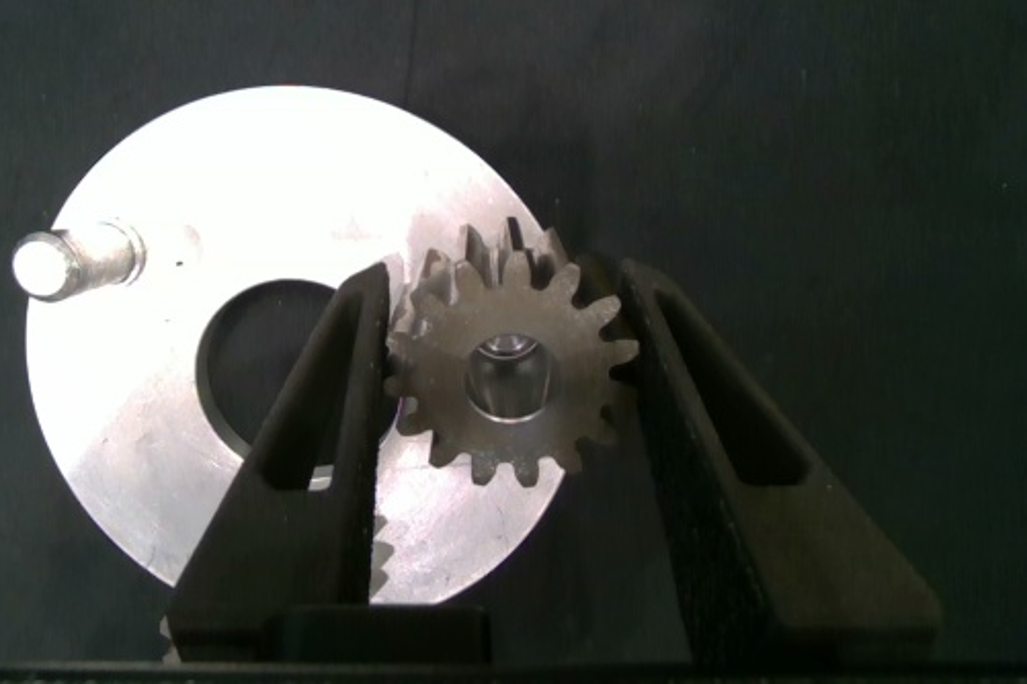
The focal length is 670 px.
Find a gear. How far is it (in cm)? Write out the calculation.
Location: (478, 322)
Edges: (479, 484), (538, 241)
Size in pixels = sqrt((538 - 479)^2 + (484 - 241)^2) = 250 px
Real size: about 4.1 cm
Depth = focal length * real size / size in pixels = 670 * 4.1 / 250 = 11.0 cm
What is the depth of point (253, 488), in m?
0.075
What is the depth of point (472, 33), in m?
0.149
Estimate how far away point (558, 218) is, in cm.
15.6
